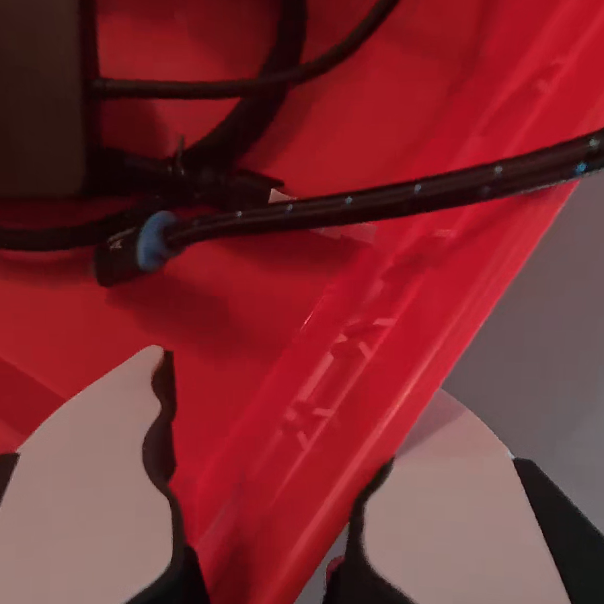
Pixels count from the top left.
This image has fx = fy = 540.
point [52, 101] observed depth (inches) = 6.0
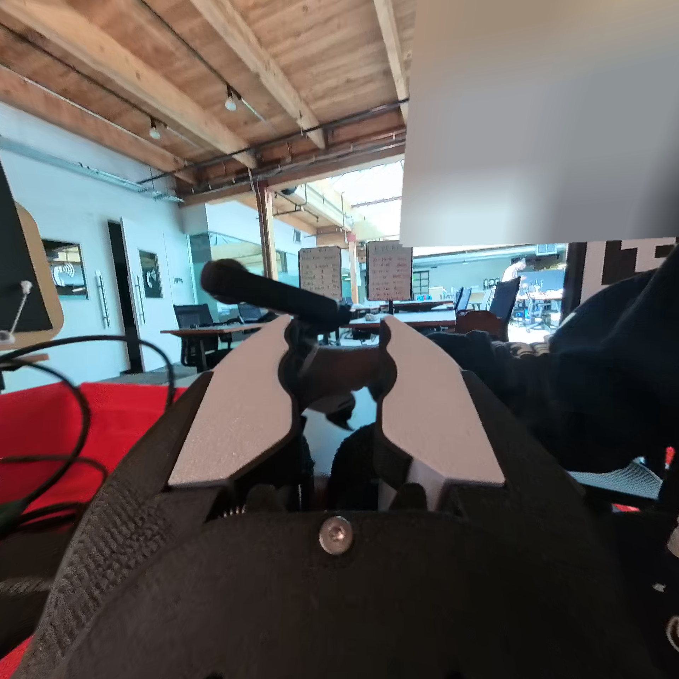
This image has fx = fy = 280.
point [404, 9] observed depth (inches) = 98.9
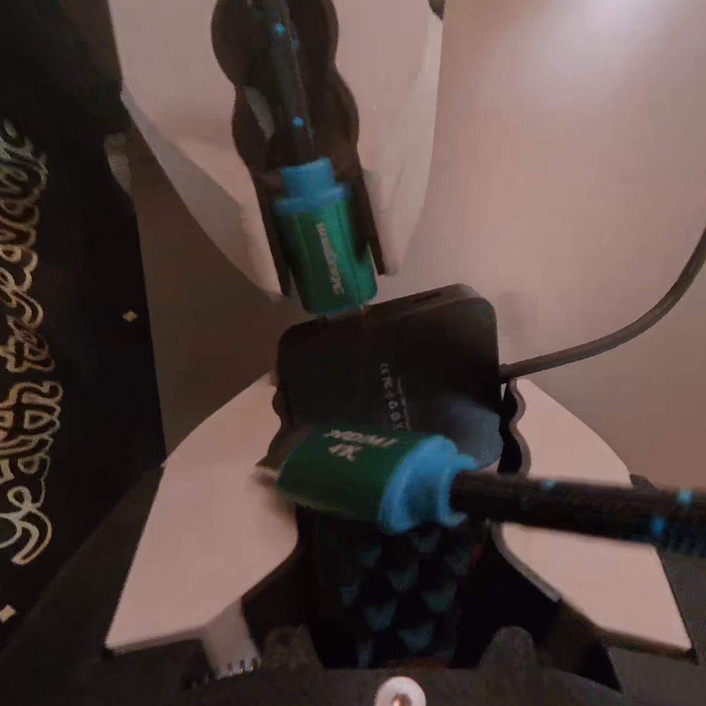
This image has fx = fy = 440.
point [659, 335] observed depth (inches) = 8.5
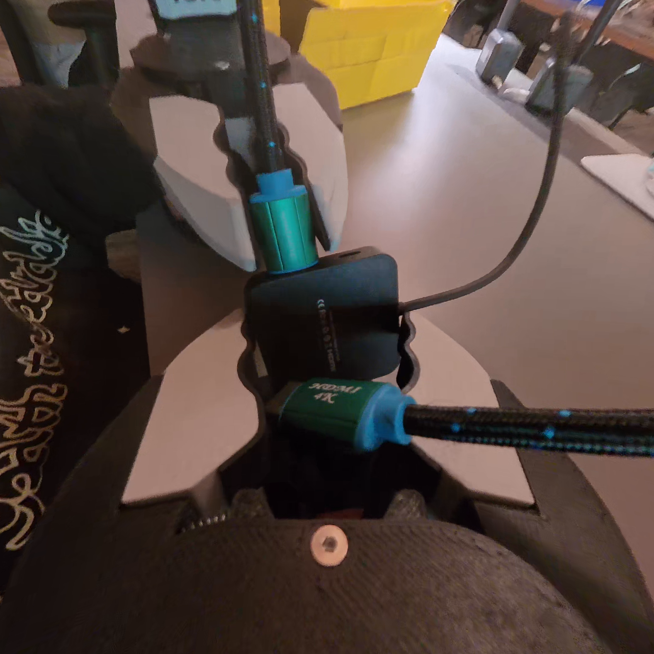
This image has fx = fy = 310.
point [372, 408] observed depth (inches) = 3.1
